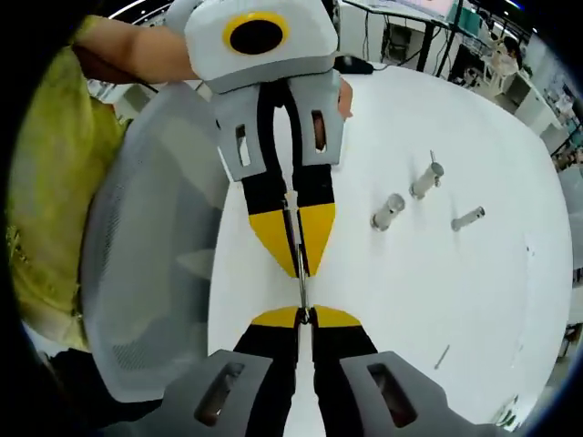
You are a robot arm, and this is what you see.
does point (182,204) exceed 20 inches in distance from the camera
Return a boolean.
False
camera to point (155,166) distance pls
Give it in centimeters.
18.4 centimeters or so.
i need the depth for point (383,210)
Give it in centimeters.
About 19.2 centimeters.
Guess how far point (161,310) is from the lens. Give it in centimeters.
I'd say 18.2 centimeters.
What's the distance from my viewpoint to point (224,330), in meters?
It's about 0.208 meters away.
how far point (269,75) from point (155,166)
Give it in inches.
roughly 7.6 inches
